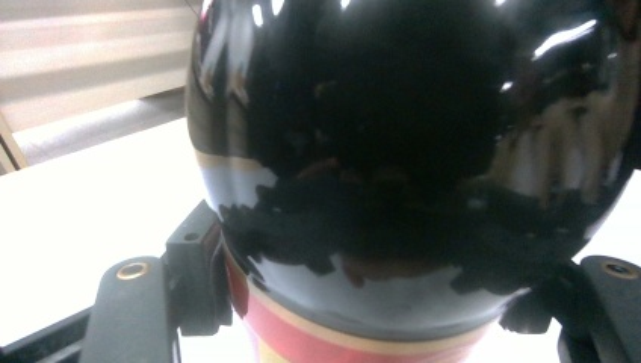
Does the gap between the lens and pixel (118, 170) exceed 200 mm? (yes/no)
Yes
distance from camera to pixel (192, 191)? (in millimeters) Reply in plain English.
In camera coordinates, pixel (192, 191) has a depth of 267 mm.
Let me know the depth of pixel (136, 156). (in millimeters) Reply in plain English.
The camera is separated from pixel (136, 156) by 333 mm.
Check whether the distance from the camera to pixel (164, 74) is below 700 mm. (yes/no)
No
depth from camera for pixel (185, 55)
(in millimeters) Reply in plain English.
Pixel (185, 55) appears at a camera distance of 1476 mm.
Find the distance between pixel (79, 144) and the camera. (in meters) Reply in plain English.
Pixel (79, 144) has a depth from the camera of 1.461 m.
